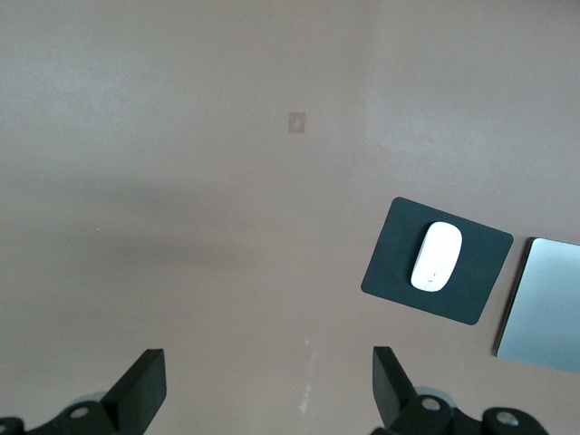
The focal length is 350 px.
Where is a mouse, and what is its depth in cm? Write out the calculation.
Location: (436, 262)
Edge pixels: (426, 290), (448, 223)
Size in pixels = √((448 − 426)² + (290 − 223)²) = 71 px
Physical size ≈ 10.9 cm
Depth = focal length × physical size ÷ size in pixels = 350 × 10.9 ÷ 71 = 53.7 cm
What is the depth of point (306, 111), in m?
0.517
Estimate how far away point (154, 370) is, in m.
0.139
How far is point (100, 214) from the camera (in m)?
0.539
